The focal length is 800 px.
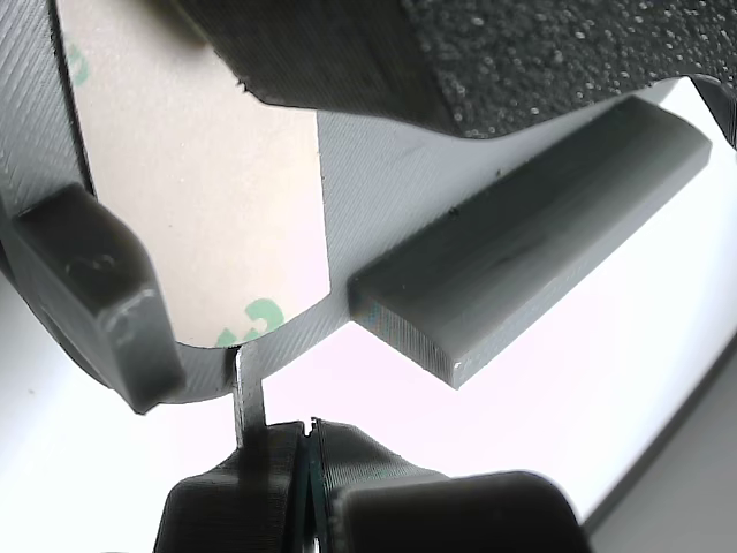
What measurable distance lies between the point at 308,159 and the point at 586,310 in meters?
0.29

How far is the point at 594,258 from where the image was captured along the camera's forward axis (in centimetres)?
13.1

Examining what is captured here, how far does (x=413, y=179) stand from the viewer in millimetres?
119

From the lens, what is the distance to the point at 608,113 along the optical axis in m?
0.16

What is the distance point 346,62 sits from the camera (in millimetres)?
60

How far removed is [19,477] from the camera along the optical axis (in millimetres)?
157

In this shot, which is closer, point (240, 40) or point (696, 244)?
point (240, 40)

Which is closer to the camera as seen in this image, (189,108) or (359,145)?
(189,108)

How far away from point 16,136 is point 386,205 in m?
0.06

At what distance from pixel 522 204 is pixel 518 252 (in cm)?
1.3

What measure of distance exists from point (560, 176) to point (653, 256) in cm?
29.5

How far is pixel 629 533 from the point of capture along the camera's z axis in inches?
27.37

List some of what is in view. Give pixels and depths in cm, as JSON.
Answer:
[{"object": "tan tape strip", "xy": [196, 184], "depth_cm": 8.8}, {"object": "grey fixture plate", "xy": [380, 184], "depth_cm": 11.3}]

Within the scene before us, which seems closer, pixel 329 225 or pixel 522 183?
pixel 329 225

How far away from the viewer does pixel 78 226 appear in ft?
0.22

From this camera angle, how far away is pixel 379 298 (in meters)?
0.12

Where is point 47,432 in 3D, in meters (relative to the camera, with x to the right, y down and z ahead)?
(-0.073, 0.030, 0.158)

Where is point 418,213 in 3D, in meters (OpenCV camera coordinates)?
(0.006, -0.013, 0.124)
